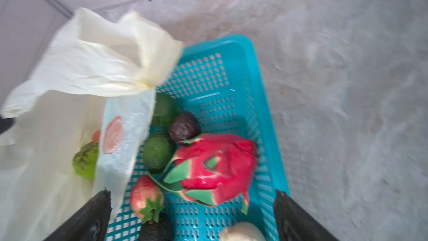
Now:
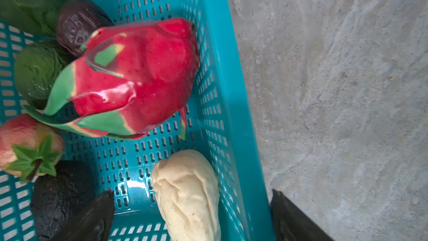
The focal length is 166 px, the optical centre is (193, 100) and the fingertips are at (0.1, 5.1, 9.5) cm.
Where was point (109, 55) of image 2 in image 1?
[214, 163]
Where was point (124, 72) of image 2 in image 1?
[220, 172]
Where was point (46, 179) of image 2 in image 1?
[151, 223]
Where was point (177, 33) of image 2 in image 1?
[247, 149]
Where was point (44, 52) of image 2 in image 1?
[162, 140]
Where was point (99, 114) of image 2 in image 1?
[199, 190]
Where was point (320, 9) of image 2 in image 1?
[353, 126]
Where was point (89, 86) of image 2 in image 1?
[197, 174]
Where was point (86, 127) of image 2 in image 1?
[189, 195]
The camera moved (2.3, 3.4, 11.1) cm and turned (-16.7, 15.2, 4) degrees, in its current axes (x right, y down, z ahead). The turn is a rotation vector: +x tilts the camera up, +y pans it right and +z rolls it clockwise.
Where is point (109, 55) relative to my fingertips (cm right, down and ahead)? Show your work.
Match in image 1: (214, 163)
Lens distortion: small
Corrected for the turn = (214, 163) rotated by (16.7, -15.2, -4) degrees = (172, 112)
Disparity in x = 172 - 109 = 63 px
Pixels from centre = 172 - 193 = -21 px
Depth = (focal length × move right - pixels from centre × move ahead) / disparity = (166 × 2.3 - (-21) × 11.1) / 63 = (381.8 - (-233.1)) / 63 = 614.9 / 63 = 9.8 cm
Right of the camera ≈ -4.9 cm
Down from the camera ≈ -2.5 cm
Offset = (right, down, depth) - fingertips = (-4.9, -2.5, 9.8) - (0.1, 5.1, 9.5) = (-5.0, -7.6, 0.3) cm
If I closed now, would that point be between the fingertips? no
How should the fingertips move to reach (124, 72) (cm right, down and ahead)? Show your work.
Match in image 1: (220, 172)
Lens distortion: small
Corrected for the turn = (220, 172) rotated by (16.7, -15.2, -4) degrees = (178, 119)
Disparity in x = 178 - 124 = 54 px
Pixels from centre = 178 - 193 = -15 px
Depth = (focal length × move right - pixels from centre × move ahead) / disparity = (166 × 2.3 - (-15) × 11.1) / 54 = (381.8 - (-166.5)) / 54 = 548.3 / 54 = 10.2 cm
Right of the camera = (x - centre x) × depth / focal length = (124 - 193) × 10.2 / 166 = -4.2 cm
Down from the camera = (y - centre y) × depth / focal length = (72 - 100) × 10.2 / 166 = -1.7 cm
Offset = (right, down, depth) - fingertips = (-4.2, -1.7, 10.2) - (0.1, 5.1, 9.5) = (-4.3, -6.8, 0.7) cm
If I closed now, would that point be between the fingertips? no
